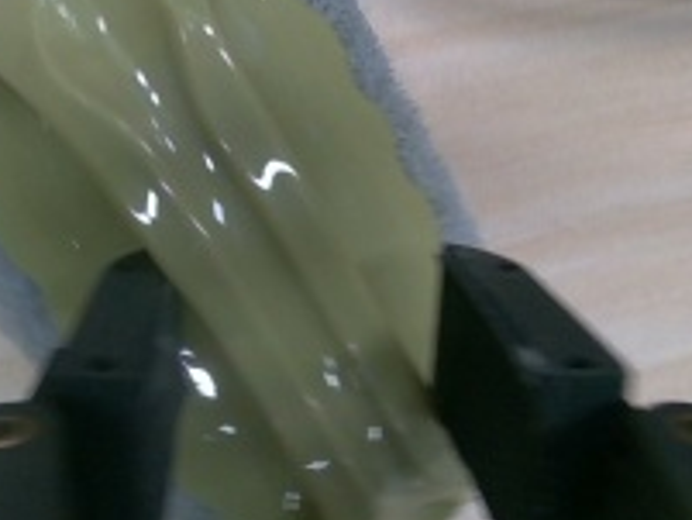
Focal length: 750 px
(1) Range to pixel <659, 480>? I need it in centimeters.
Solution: Around 6.8 cm
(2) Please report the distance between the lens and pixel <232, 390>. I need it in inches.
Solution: Around 3.7 in
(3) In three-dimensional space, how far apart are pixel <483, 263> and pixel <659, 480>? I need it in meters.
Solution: Around 0.038 m
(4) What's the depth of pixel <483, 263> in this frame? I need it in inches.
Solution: Around 3.9 in
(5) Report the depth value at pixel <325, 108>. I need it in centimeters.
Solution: Around 9.6 cm
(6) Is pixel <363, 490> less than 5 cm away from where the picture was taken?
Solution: No
